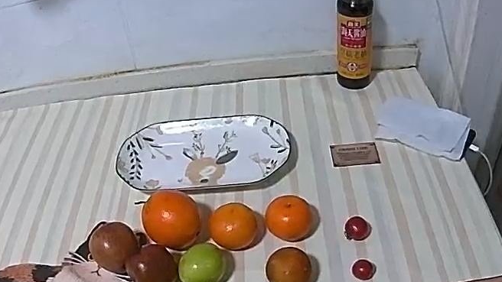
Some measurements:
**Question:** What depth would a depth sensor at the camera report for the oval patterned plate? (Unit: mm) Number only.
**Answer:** 735

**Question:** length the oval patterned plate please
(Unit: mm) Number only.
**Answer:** 285

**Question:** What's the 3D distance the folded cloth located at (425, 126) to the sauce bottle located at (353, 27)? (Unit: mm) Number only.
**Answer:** 205

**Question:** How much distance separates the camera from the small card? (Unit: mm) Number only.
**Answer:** 743

